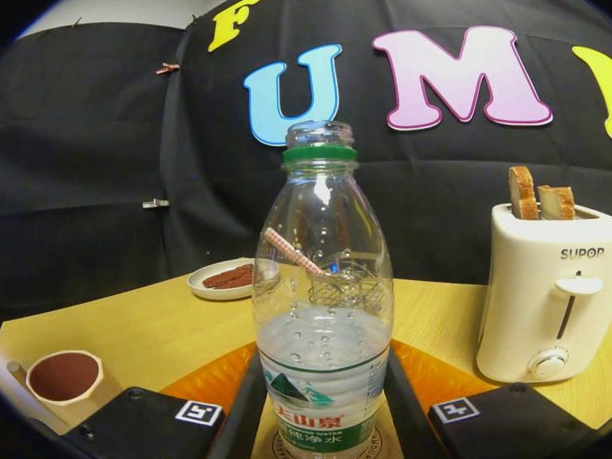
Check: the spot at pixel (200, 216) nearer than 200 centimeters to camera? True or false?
True.
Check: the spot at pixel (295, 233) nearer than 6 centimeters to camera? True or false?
False.
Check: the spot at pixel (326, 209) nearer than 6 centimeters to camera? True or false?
False.
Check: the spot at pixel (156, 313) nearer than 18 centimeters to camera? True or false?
False.
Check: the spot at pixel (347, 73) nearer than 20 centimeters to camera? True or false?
False.
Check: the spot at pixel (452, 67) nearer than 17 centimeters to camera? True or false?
False.
